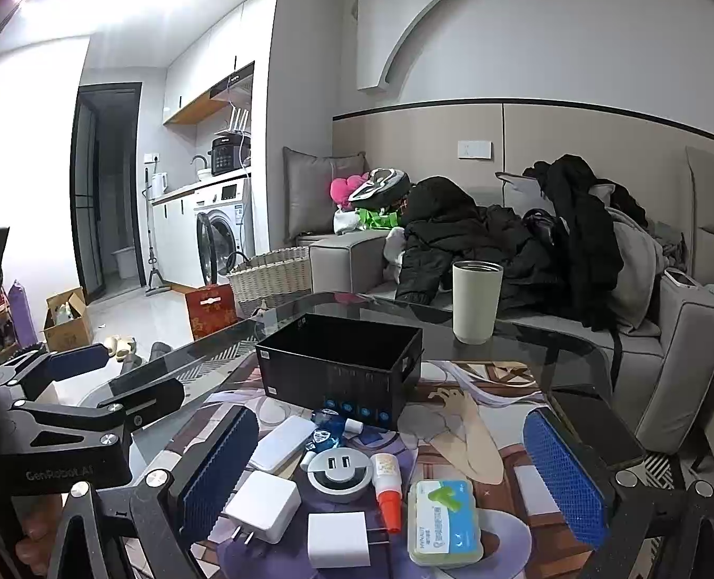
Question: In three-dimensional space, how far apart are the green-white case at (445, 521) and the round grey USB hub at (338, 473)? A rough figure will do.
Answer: Around 10 centimetres

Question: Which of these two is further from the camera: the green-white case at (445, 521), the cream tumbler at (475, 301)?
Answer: The cream tumbler

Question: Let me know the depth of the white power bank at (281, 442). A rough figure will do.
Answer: Around 31 centimetres

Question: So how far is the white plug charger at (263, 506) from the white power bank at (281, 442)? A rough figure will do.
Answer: Around 10 centimetres

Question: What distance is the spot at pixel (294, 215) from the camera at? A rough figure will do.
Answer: Around 167 centimetres

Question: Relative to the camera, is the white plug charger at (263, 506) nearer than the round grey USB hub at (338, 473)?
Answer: Yes

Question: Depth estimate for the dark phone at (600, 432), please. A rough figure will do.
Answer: Around 26 centimetres

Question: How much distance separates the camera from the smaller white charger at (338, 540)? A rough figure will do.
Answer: Around 17 centimetres

